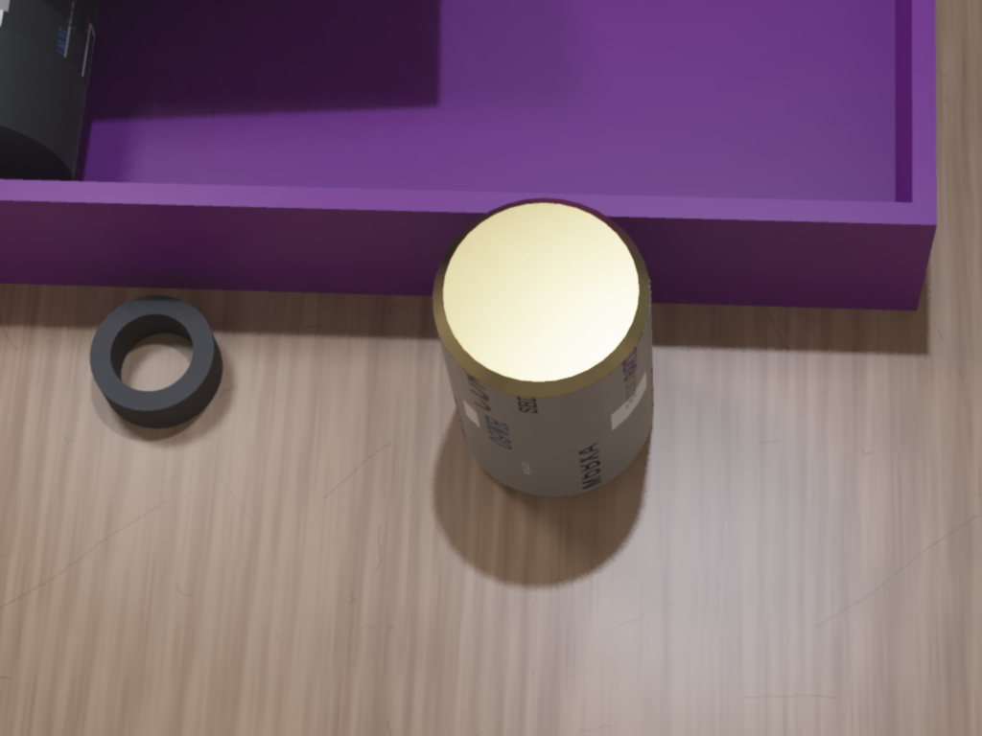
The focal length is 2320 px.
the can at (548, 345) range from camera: 77.5 cm.
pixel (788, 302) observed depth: 89.0 cm.
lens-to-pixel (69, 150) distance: 88.6 cm.
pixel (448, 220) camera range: 84.3 cm.
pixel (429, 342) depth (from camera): 89.9 cm.
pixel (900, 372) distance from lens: 88.0 cm.
